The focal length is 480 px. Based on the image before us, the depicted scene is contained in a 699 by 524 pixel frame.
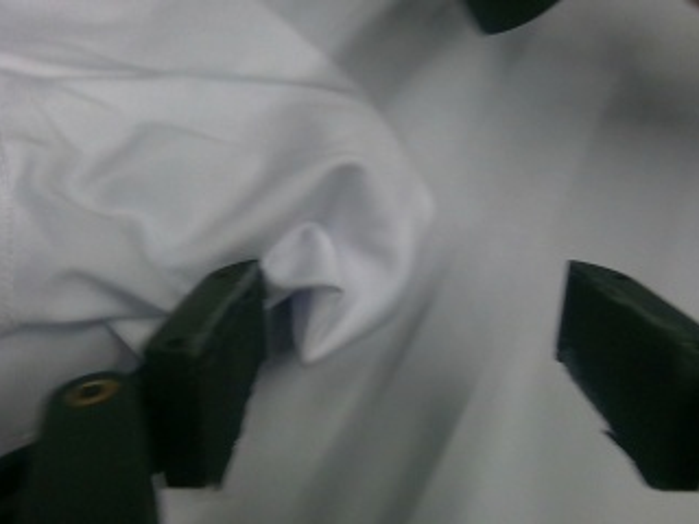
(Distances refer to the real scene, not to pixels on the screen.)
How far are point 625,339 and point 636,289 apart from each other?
0.042 ft

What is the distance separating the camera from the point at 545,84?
0.180m

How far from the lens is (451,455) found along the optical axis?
11.8 cm

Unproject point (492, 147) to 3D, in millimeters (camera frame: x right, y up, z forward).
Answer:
(50, 40, 163)

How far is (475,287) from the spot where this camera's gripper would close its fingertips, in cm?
3.5

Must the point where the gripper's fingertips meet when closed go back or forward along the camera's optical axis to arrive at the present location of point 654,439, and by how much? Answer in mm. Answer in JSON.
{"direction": "back", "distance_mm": 42}

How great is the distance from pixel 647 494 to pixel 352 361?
0.087 m

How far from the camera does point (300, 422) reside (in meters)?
0.115

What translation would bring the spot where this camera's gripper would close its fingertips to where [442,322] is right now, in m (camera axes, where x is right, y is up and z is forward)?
(0.011, -0.009, 0.020)

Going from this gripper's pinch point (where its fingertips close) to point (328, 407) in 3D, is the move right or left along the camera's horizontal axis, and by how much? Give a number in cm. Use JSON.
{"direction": "left", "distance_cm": 2.0}

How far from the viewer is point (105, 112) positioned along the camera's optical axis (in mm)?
118

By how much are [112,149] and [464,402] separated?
0.348ft

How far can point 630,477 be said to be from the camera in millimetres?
124

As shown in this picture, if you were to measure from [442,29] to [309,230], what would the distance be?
117mm

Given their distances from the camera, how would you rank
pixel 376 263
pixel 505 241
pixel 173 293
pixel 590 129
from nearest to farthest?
pixel 173 293, pixel 376 263, pixel 505 241, pixel 590 129

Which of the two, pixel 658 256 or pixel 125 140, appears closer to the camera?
pixel 125 140

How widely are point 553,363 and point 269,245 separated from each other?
0.087 metres

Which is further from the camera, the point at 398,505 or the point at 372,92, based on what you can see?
the point at 372,92

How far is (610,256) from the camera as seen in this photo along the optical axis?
15.3 cm

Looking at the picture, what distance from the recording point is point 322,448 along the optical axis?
114mm

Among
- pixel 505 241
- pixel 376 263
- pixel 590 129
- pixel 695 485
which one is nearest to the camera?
pixel 695 485

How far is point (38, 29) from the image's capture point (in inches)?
5.15

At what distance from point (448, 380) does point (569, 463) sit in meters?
0.038

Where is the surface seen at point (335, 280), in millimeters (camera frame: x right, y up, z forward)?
(-3, -4, 105)

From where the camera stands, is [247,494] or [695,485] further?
[247,494]

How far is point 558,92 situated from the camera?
0.180 m

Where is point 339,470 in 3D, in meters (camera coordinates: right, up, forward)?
(-0.002, -0.049, 0.112)
